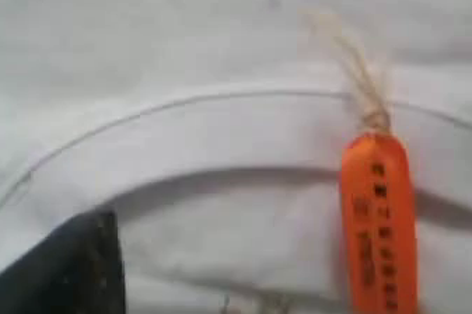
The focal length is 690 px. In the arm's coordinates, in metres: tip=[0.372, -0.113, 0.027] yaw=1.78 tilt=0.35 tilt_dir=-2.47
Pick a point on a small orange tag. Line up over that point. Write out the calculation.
Small orange tag: pixel (377, 187)
Going straight down, the gripper lands at: (348, 209)
Offset right in the picture ≈ 0.006 m
Offset up in the picture ≈ 0.006 m
Picture right, in the arm's axes = (cos(yaw), sin(yaw)) = (cos(1.78), sin(1.78)) = (-0.208, 0.978)
Picture up, in the arm's axes = (-sin(yaw), cos(yaw)) = (-0.978, -0.208)
Move = offset right * picture right + offset up * picture up = 0.006 * (-0.208, 0.978) + 0.006 * (-0.978, -0.208) = (-0.007, 0.005) m
New position = tip + move = (0.372, -0.113) + (-0.007, 0.005) = (0.365, -0.108) m
Length of the move = sqrt((-0.007)^2 + 0.005^2) = 0.009 m
Lined up before the move (within 0.02 m)? 0.009 < 0.02, so yes
